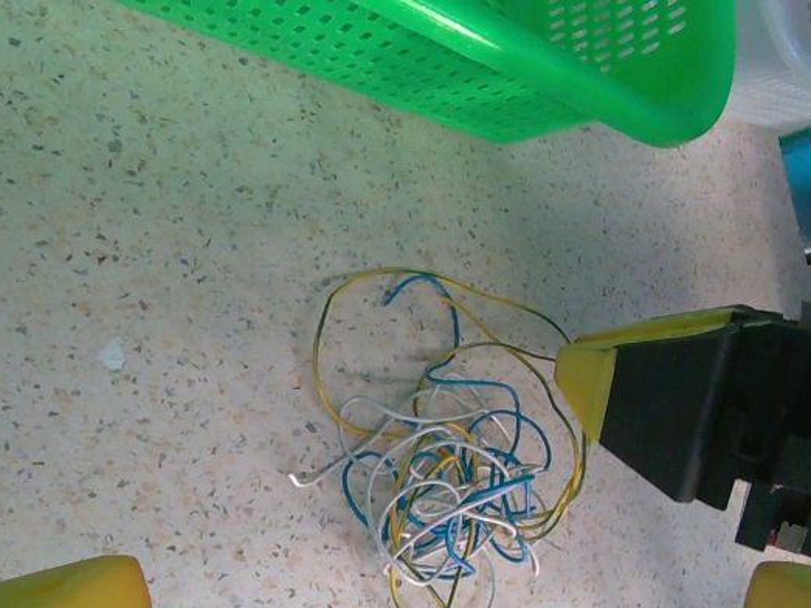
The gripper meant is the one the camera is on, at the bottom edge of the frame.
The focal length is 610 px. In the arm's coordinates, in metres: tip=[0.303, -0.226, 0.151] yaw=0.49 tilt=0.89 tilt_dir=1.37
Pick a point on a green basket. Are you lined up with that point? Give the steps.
Green basket: at (506, 70)
Going straight down, the gripper lands at: (190, 525)
Gap right in the image ≈ 0.056 m
Gap up in the image ≈ 0.139 m
Image right, in the arm's axes = (cos(yaw), sin(yaw)) = (cos(0.49), sin(0.49)) = (0.882, 0.471)
Image up, in the arm's axes = (-sin(yaw), cos(yaw)) = (-0.471, 0.882)
Move = gap right × image right + gap up × image up = 0.056 × (0.882, 0.471) + 0.139 × (-0.471, 0.882) = (-0.016, 0.149) m
New position = tip + move = (0.303, -0.226) + (-0.016, 0.149) = (0.287, -0.077) m
Distance to move = √((-0.016)² + 0.149²) = 0.150 m
Lined up (within 0.02 m)? 0.150 ≥ 0.02, so no
